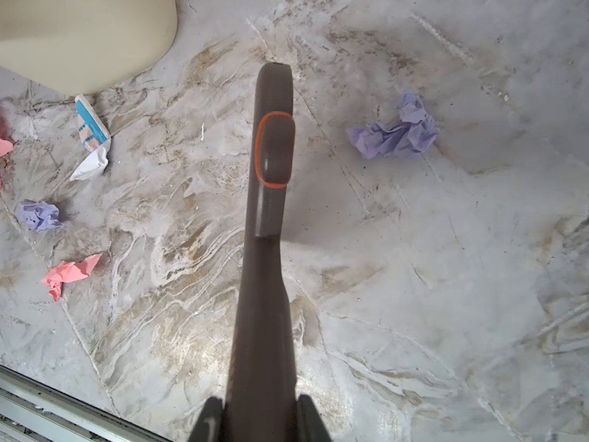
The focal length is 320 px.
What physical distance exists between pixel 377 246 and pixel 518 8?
21.6 cm

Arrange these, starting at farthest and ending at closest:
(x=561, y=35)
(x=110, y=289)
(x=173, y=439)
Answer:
1. (x=110, y=289)
2. (x=173, y=439)
3. (x=561, y=35)

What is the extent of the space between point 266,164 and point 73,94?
0.35 meters

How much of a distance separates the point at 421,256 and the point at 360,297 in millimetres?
62

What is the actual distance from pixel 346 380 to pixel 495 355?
119mm

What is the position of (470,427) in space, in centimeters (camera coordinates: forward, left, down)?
(27.6, -14.0, 15.6)

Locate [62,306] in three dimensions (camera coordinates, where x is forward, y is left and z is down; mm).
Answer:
(364, 283, 98)

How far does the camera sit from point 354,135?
301 mm

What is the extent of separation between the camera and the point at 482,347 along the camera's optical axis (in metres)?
0.28

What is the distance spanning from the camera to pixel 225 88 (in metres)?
0.34

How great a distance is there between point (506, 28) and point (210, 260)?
0.33 meters

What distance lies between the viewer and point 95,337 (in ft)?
1.15

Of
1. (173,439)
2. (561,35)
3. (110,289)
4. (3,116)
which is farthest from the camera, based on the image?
(3,116)

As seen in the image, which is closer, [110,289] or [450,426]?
[450,426]

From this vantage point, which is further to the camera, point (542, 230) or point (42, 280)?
point (42, 280)

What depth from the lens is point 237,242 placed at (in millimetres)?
326

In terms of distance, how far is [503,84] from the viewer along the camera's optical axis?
292 millimetres

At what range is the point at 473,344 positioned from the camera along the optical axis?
280mm

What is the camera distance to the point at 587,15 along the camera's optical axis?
0.28 m

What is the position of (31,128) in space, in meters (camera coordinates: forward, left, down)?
(0.394, 0.348, -0.114)

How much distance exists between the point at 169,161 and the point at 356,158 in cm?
19.9

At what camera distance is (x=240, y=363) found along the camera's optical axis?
0.09 meters

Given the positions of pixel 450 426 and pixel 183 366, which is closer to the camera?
pixel 450 426
